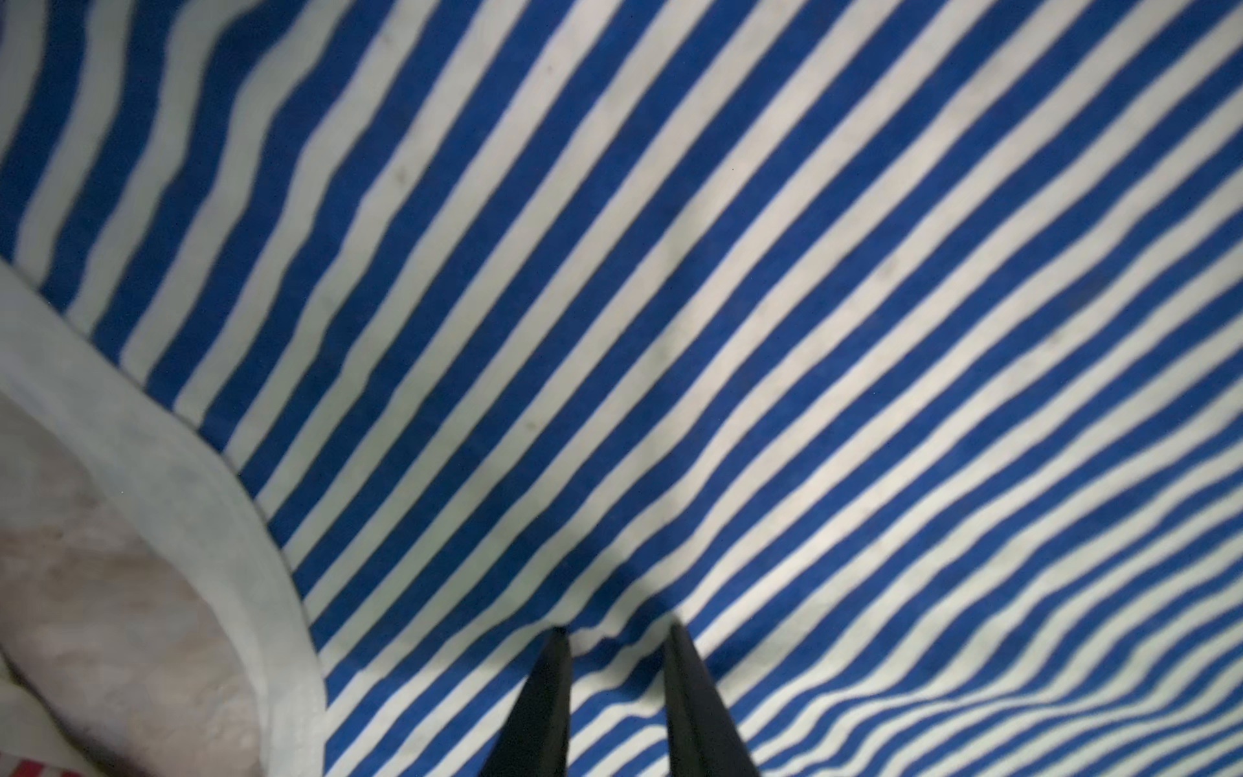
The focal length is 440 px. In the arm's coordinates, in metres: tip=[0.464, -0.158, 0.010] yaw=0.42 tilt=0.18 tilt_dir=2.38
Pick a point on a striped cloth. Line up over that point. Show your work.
Striped cloth: at (727, 314)
Spot straight below the gripper: (612, 631)
Gap right in the picture ≈ 0.020 m
Gap up in the picture ≈ 0.067 m
Picture right, in the arm's axes = (cos(yaw), sin(yaw)) = (cos(0.42), sin(0.42)) = (0.913, 0.408)
Picture up, in the arm's axes = (-sin(yaw), cos(yaw)) = (-0.408, 0.913)
Move = gap right × picture right + gap up × picture up = 0.020 × (0.913, 0.408) + 0.067 × (-0.408, 0.913) = (-0.009, 0.069) m
New position = tip + move = (0.464, -0.158) + (-0.009, 0.069) = (0.455, -0.089) m
Length of the move = √((-0.009)² + 0.069²) = 0.070 m
Lined up to begin with (within 0.02 m)? 0.070 ≥ 0.02, so no
